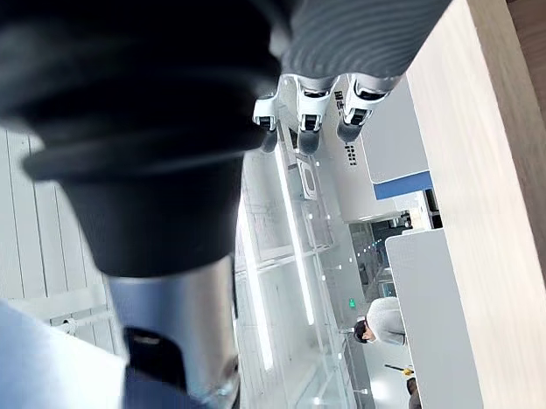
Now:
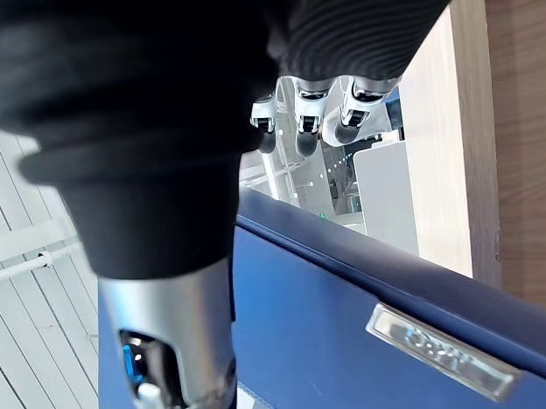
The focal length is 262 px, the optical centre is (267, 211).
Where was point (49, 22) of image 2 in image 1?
on the gripper
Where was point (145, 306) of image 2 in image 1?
moved
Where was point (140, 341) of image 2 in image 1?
moved
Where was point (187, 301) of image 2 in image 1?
moved
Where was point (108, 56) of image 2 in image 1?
on the gripper
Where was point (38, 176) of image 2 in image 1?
on the gripper
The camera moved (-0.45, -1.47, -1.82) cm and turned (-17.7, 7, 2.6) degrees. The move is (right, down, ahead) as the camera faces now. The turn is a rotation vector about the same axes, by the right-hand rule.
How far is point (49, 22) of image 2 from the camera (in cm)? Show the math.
Match in image 1: it moves with the camera, so can't triangulate
Estimated depth ≈ 3.8 cm
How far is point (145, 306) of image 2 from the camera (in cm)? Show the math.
Match in image 1: it moved, so can't triangulate
Estimated depth ≈ 6.1 cm
